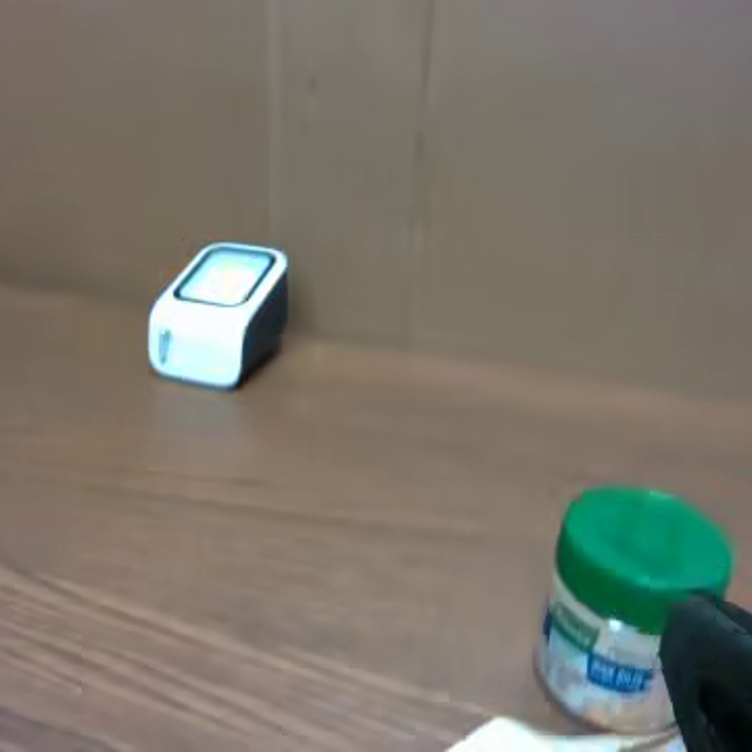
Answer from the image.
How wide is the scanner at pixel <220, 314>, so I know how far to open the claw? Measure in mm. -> roughly 118 mm
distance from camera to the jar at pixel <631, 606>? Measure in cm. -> roughly 25.0 cm
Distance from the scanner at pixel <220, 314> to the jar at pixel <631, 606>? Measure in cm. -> roughly 38.6 cm
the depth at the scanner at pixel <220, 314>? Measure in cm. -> roughly 54.8 cm
